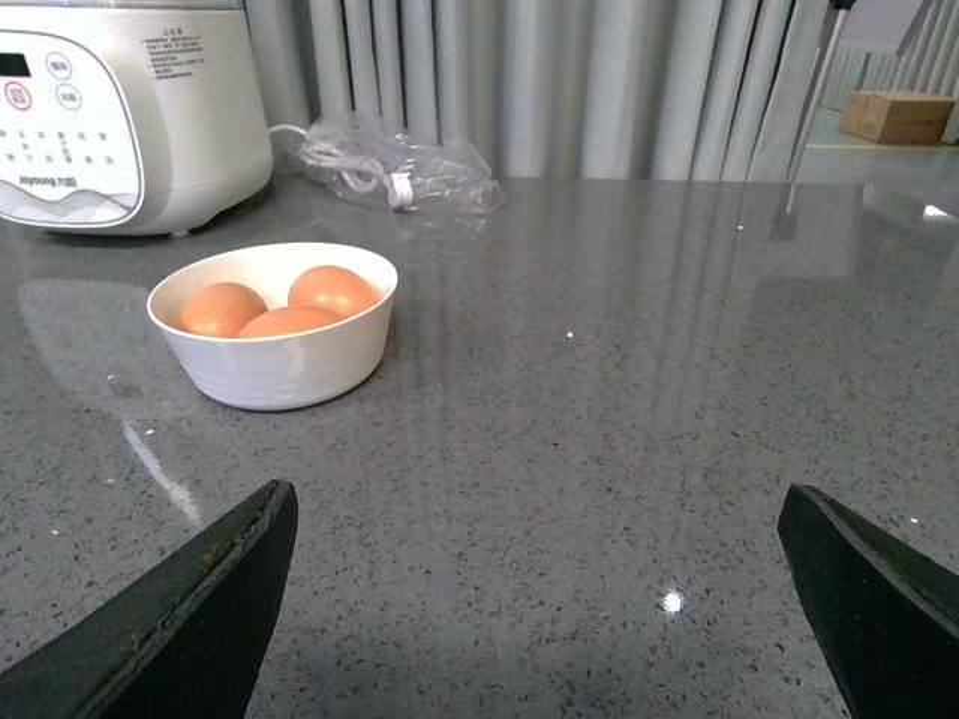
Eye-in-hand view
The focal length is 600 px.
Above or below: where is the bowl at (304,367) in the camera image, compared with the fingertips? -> The bowl at (304,367) appears above the fingertips in the camera image.
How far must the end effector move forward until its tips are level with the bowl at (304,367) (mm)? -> Approximately 152 mm.
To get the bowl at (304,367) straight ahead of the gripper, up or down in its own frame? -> Move the gripper down.
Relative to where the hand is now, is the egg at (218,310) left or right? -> Going by the photo, left.
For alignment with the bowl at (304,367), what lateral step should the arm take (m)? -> 0.086 m to the left.
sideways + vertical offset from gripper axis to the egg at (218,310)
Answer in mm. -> Move the gripper 135 mm to the left and 51 mm down.
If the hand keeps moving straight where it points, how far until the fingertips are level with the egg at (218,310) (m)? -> Looks like 0.185 m.
